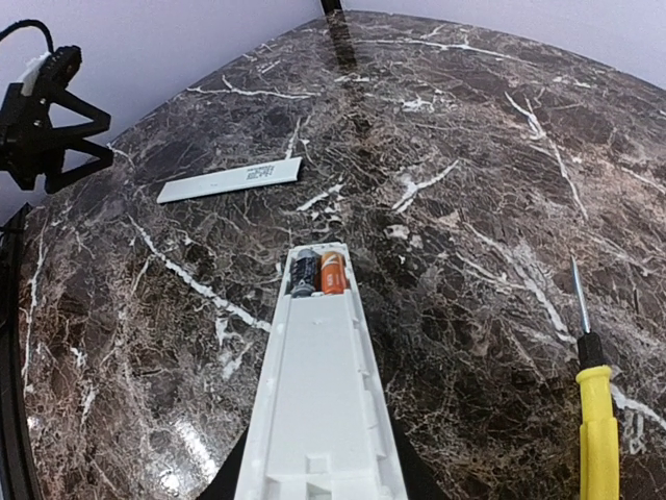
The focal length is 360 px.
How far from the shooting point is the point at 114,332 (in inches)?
9.48

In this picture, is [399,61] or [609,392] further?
[399,61]

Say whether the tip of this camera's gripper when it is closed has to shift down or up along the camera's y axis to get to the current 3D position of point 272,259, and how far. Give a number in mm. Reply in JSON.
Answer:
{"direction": "up", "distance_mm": 46}

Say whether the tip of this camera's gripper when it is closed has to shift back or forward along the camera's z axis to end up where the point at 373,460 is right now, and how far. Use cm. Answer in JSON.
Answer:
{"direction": "back", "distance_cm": 4.1}

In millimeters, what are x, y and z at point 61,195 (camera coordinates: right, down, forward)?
(-394, -84, 435)

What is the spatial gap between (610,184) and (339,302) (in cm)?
23.6

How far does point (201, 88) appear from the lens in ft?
1.669

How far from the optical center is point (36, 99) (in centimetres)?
20.4

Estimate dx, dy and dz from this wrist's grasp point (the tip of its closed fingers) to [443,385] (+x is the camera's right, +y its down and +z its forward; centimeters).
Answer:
(6.0, 1.5, 6.9)

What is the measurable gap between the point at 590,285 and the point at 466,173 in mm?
121

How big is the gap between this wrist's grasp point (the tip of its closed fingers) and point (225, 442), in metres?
0.107

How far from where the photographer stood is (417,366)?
173mm

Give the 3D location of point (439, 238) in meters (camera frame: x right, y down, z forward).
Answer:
(0.074, -0.008, 0.217)

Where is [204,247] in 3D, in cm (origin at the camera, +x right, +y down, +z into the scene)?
(-9.3, -0.3, 27.0)

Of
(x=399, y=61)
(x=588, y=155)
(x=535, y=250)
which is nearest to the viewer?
(x=535, y=250)

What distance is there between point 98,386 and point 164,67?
53.2cm

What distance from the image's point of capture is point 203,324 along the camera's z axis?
0.737 feet

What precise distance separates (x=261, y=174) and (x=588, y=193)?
0.262 meters

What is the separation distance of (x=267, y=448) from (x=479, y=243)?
189 mm

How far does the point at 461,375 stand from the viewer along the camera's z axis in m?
0.163

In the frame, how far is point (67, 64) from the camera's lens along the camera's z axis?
255 mm

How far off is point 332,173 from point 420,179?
0.071 metres

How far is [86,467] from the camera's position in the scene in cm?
17.4

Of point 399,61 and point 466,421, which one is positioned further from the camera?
point 399,61

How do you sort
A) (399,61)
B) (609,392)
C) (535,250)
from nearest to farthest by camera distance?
(609,392) → (535,250) → (399,61)

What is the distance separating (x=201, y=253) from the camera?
0.875 ft

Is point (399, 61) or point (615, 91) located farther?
point (399, 61)
